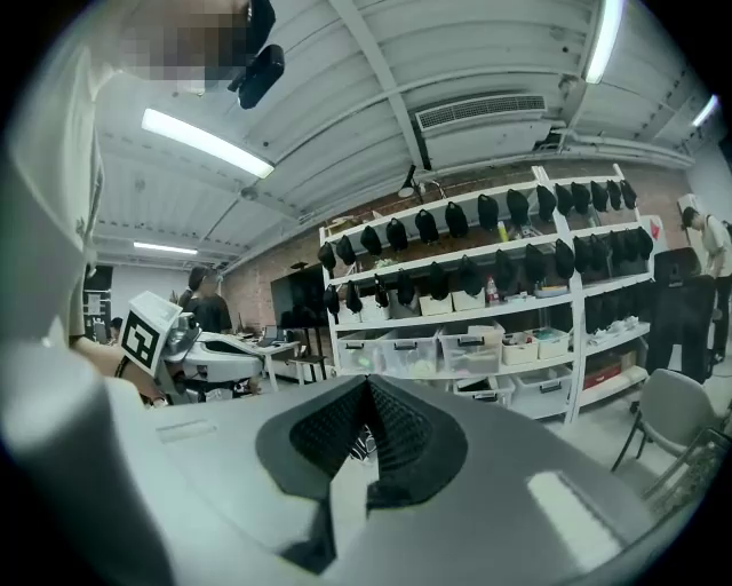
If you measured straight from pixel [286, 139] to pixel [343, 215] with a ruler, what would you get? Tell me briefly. Pixel [286, 139] and pixel [343, 215] are 1.22 m apart.
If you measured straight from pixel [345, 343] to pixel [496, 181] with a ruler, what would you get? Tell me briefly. Pixel [345, 343] and pixel [496, 181] are 2.26 m apart.
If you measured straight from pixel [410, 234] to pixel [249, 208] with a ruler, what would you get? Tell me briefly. Pixel [410, 234] and pixel [249, 208] are 2.52 m apart.
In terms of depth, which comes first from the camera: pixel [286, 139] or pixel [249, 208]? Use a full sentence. Checking pixel [286, 139] against pixel [249, 208], the one with less depth is pixel [286, 139].
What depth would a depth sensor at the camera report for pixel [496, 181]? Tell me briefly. The camera's distance to pixel [496, 181] comes out to 1.42 m.
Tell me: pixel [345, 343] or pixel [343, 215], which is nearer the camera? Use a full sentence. In the comparison between pixel [345, 343] and pixel [343, 215], the closer to the camera is pixel [345, 343].
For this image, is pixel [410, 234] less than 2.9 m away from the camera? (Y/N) Y.
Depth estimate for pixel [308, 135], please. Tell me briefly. The camera's distance to pixel [308, 135] comes out to 1.16 m.
